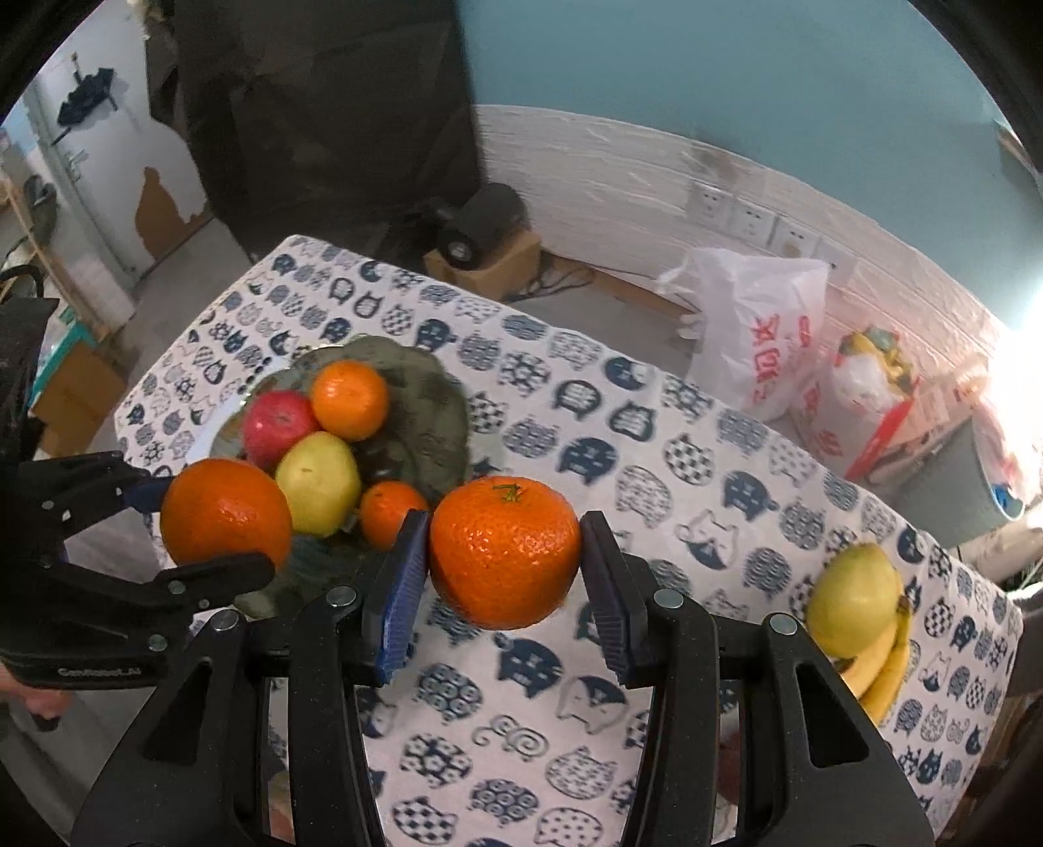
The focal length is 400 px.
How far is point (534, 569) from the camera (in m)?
0.10
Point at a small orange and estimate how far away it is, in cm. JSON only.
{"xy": [505, 536], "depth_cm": 10.1}
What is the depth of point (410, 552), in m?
0.09
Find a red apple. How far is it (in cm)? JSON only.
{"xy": [280, 419], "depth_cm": 28.7}
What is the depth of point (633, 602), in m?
0.07
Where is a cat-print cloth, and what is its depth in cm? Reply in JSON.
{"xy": [497, 739], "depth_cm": 18.6}
